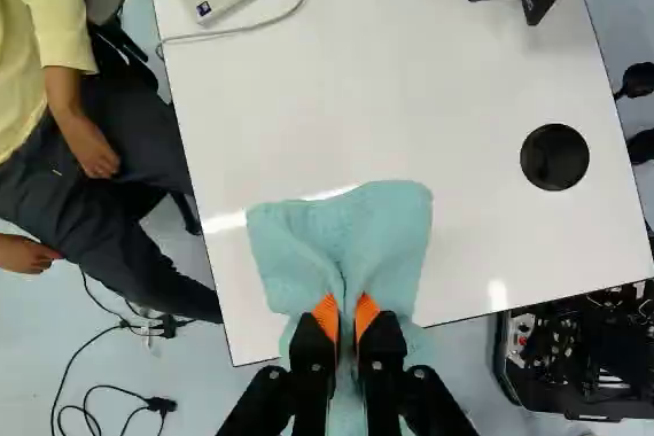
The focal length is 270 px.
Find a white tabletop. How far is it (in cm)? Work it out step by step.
Position in the image: (414, 96)
Edge pixels: (194, 185), (612, 95)
Size in the image = √((612 − 194)² + (185 − 95)²) = 428 px
Real size ≈ 58.7 cm
Depth = focal length × real size ÷ size in the image = 270 × 58.7 ÷ 428 = 37.0 cm
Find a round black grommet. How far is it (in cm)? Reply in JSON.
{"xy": [554, 158], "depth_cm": 35.8}
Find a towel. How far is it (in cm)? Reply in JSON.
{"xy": [368, 239], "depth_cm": 21.1}
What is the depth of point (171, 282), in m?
0.760
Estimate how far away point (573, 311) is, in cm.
93.5
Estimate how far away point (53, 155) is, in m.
0.570
